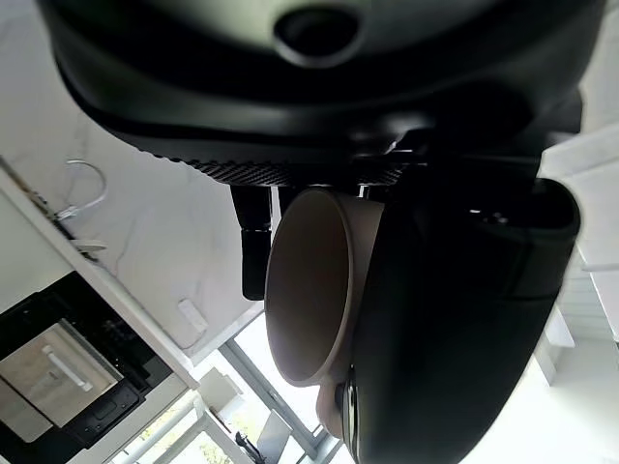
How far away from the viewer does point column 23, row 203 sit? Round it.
I'd estimate 102 cm.
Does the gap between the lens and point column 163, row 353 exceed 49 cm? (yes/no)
Yes.
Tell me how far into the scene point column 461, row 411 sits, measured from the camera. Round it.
Around 6 cm.
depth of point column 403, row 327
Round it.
I'd estimate 6 cm.
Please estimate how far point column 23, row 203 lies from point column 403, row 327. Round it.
~145 cm
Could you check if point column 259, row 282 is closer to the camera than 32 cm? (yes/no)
Yes.
